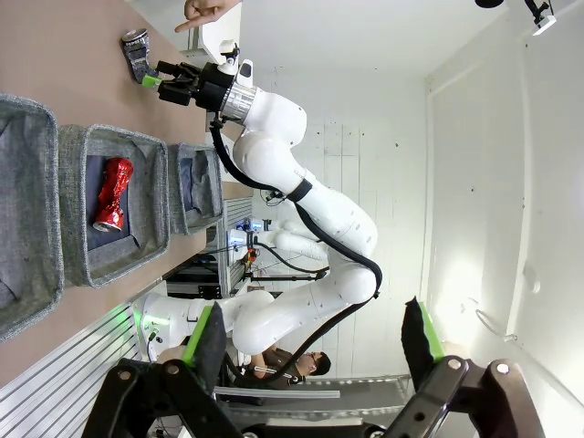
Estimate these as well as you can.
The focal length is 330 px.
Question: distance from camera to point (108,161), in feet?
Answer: roughly 1.7ft

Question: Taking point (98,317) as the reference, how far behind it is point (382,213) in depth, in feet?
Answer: roughly 10.6ft

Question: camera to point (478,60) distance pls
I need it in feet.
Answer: roughly 7.7ft

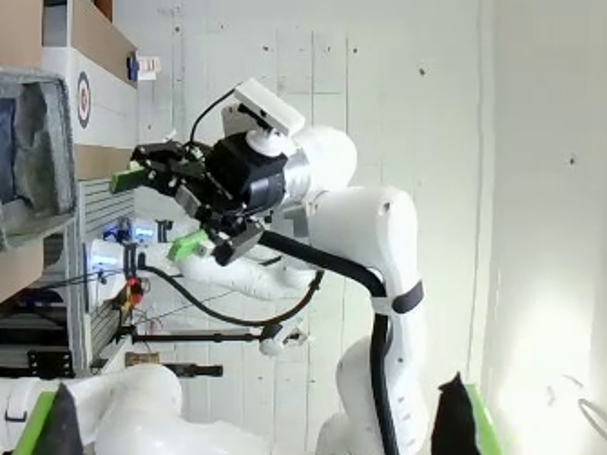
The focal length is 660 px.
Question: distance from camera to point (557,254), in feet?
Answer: roughly 9.9ft

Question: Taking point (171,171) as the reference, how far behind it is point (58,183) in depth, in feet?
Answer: roughly 1.0ft

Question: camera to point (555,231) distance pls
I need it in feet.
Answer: roughly 9.9ft

